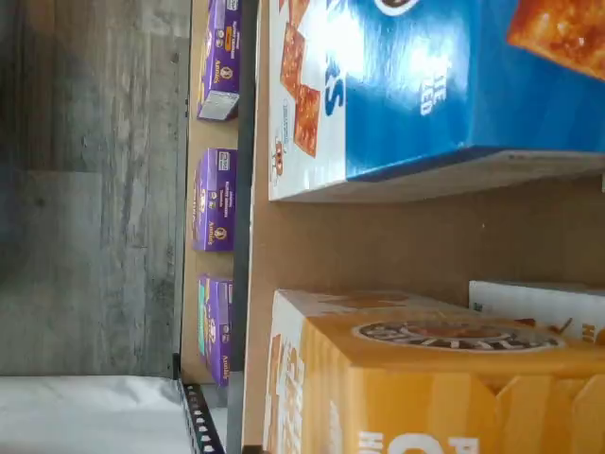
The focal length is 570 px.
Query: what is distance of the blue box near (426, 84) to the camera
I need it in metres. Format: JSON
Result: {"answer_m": 0.139}
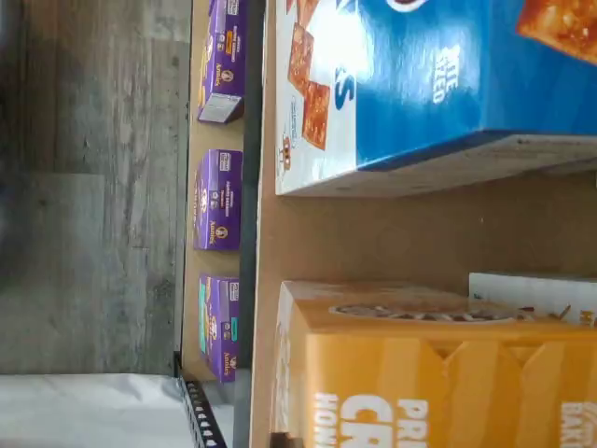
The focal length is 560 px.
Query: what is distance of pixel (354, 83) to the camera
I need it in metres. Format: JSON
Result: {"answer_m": 0.204}
